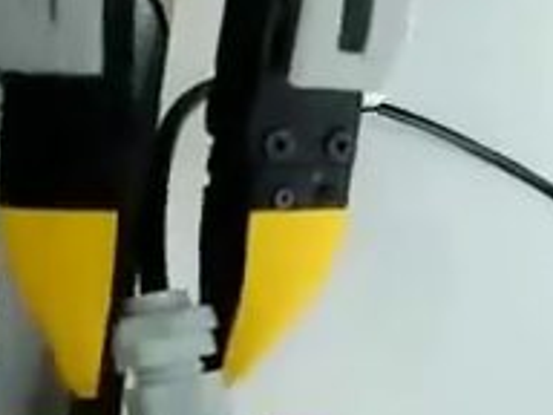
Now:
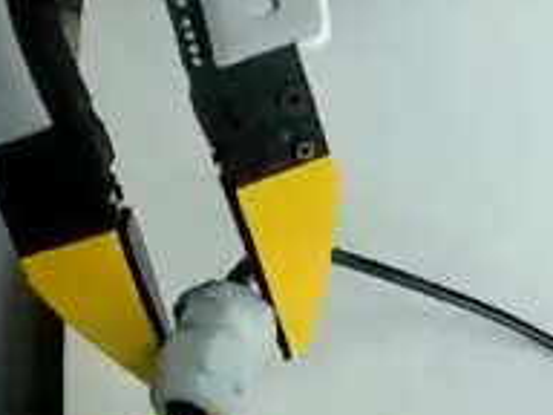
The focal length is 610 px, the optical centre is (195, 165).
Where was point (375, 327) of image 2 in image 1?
[463, 301]
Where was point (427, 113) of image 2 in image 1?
[531, 85]
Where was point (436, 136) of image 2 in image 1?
[537, 111]
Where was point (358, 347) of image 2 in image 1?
[444, 320]
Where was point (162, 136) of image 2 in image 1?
hidden
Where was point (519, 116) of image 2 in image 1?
out of view
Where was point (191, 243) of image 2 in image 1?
hidden
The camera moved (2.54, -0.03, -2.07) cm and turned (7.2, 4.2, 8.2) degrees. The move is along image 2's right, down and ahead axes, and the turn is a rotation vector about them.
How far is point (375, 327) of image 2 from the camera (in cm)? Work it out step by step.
In image 1: (463, 301)
Lens distortion: too large to triangulate
Depth ≈ 25.8 cm
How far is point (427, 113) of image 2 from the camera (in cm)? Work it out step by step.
In image 1: (531, 85)
Lens distortion: too large to triangulate
Depth ≈ 36.8 cm
